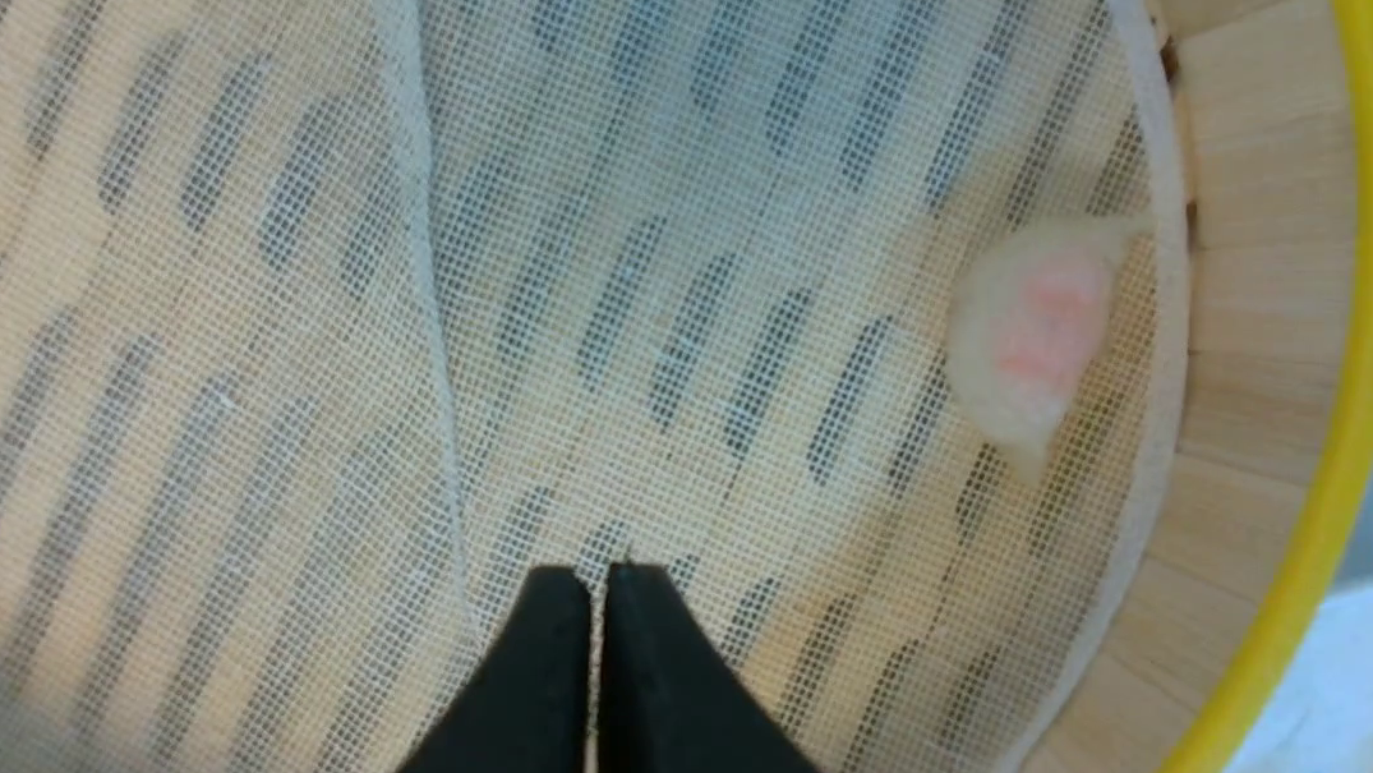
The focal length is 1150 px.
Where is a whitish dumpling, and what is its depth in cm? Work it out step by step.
Location: (1036, 285)
Edges: (977, 427), (1075, 218)
Size in pixels = √((1075 - 977)² + (427 - 218)²) = 231 px
Actual size ≈ 3.7 cm
Distance = focal length × actual size / size in pixels = 1150 × 3.7 / 231 = 18.4 cm
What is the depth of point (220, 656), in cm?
19.4
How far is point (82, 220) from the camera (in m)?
0.190
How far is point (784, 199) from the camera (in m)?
0.192
